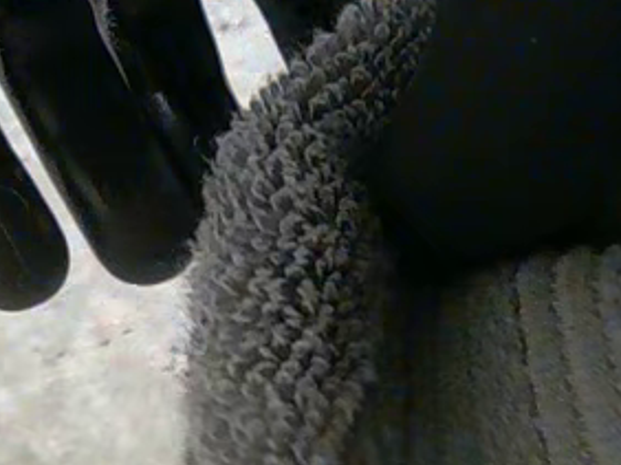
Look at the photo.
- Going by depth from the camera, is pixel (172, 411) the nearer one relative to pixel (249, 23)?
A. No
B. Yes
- B
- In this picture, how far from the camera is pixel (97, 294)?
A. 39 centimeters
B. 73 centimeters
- B
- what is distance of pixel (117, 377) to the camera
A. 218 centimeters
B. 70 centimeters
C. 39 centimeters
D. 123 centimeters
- B
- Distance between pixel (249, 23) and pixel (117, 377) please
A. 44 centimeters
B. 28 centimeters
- A
